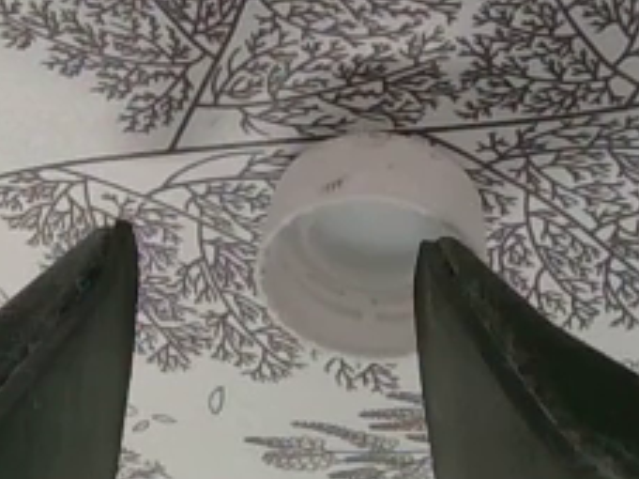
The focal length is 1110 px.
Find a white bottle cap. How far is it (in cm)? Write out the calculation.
Position in the image: (364, 198)
Edge pixels: (296, 335), (431, 144)
Size in pixels = sqrt((431 - 296)^2 + (335 - 144)^2) = 234 px
Actual size ≈ 3.2 cm
Distance = focal length * actual size / size in pixels = 1110 * 3.2 / 234 = 15.2 cm
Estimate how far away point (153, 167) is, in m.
0.159
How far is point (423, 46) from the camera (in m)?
0.140
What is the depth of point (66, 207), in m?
0.166
